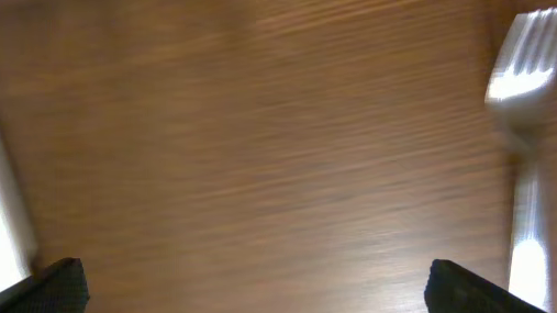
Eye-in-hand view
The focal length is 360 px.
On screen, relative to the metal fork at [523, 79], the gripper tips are lower.
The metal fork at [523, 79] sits 17.7 centimeters from the gripper's fingertips.
